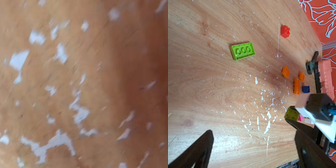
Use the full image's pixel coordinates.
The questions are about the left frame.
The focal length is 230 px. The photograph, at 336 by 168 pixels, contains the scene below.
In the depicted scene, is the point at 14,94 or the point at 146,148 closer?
the point at 14,94

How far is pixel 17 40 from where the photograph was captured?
12.3 cm

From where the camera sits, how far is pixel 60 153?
142mm

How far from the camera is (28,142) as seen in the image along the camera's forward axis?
0.439 ft

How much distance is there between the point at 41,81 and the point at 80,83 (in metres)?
0.024

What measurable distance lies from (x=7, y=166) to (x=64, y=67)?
6.6 cm

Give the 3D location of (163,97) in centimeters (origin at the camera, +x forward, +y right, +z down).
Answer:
(16.1, 4.7, 0.9)

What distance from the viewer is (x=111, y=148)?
0.154m

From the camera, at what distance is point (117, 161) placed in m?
0.158

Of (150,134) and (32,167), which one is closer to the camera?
(32,167)

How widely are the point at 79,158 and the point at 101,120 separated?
0.086 feet

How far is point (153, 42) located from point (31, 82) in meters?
0.074

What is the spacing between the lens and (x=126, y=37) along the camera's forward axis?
145 millimetres

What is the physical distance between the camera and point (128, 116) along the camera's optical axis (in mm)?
155

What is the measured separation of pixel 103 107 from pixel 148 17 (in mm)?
53

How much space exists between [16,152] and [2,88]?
38mm

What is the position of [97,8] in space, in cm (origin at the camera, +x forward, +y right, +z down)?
(13.6, 0.6, -3.7)

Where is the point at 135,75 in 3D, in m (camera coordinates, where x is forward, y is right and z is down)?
(0.151, 0.029, -0.004)

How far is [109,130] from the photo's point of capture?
0.151 m

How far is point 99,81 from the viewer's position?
0.144 meters

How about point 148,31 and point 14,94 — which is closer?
point 14,94
